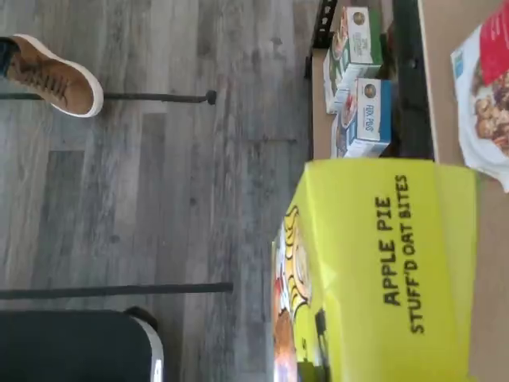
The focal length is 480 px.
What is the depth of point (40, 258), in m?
1.048
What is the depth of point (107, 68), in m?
1.203
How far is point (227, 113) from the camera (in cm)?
116.7
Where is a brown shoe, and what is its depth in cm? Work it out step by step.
Location: (56, 76)
Edges: (38, 95), (60, 57)
Apparent size = √((60 − 38)² + (95 − 57)²) = 44 px
Real size ≈ 9.9 cm
Distance = focal length × real size ÷ apparent size = 480 × 9.9 ÷ 44 = 108.0 cm
